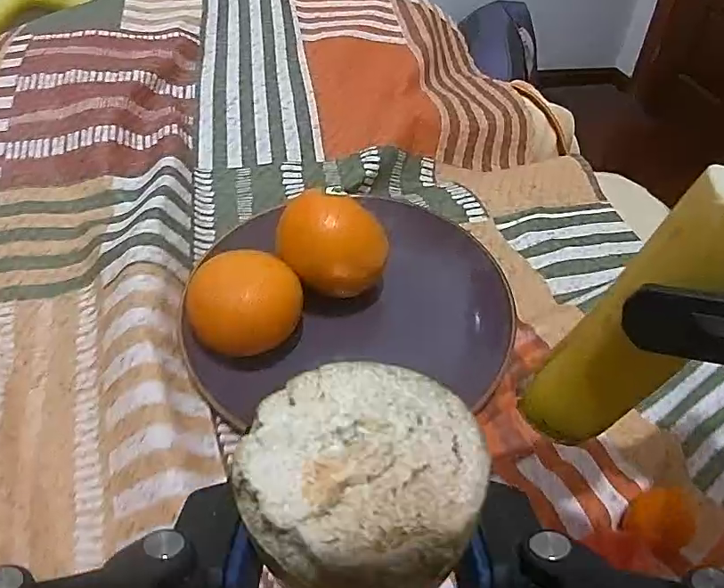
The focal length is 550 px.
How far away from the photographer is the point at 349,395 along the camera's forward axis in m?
0.081

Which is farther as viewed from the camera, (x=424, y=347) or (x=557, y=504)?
(x=424, y=347)

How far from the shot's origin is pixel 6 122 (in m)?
0.369

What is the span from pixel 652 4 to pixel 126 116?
7.111 feet

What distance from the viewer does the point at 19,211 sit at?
1.131 ft

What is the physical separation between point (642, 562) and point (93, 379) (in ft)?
0.981

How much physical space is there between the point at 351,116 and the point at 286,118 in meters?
0.056

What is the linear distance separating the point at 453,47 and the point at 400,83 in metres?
0.194

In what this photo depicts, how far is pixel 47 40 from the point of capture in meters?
0.413

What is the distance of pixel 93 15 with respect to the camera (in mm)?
456

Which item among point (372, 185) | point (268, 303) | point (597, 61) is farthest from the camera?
point (597, 61)

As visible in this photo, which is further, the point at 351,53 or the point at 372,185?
the point at 351,53

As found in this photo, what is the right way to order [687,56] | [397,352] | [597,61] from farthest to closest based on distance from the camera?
1. [597,61]
2. [687,56]
3. [397,352]

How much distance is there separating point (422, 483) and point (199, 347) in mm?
242

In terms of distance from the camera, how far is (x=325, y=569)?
0.234 ft

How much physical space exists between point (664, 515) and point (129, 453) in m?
0.257

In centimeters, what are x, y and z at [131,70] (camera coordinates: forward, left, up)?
(42.3, 20.2, 19.7)

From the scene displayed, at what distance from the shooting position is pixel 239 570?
3.11 inches

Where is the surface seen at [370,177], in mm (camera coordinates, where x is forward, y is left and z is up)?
(423, -6, 91)

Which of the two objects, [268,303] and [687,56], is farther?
[687,56]

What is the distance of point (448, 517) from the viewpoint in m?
0.073

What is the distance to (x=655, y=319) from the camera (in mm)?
128

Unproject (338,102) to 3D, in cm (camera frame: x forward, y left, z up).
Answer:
(46.8, 2.1, 17.0)
